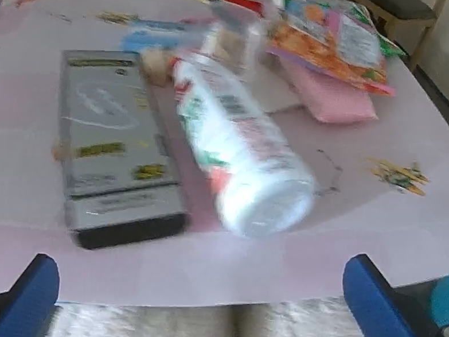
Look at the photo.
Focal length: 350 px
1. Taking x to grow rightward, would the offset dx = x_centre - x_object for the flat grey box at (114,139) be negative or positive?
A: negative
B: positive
B
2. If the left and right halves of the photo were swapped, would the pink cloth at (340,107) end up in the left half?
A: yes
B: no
A
